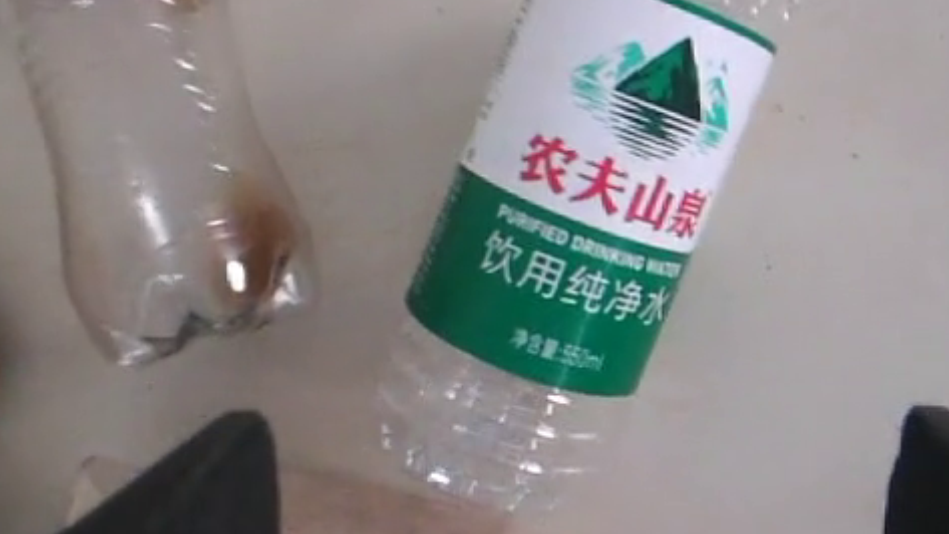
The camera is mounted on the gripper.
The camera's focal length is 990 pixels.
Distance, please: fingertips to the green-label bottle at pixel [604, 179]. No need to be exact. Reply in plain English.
Around 10 centimeters to the green-label bottle at pixel [604, 179].
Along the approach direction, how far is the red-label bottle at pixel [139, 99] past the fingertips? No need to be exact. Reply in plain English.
20 centimeters along the approach axis.
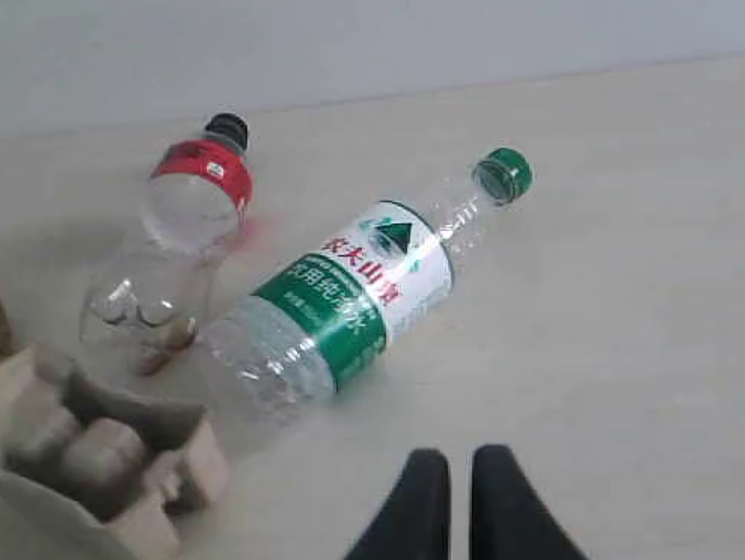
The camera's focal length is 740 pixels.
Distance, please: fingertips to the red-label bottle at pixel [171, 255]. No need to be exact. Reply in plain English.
Around 38 centimeters to the red-label bottle at pixel [171, 255].
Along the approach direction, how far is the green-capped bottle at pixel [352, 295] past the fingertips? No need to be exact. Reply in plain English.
23 centimeters along the approach axis.
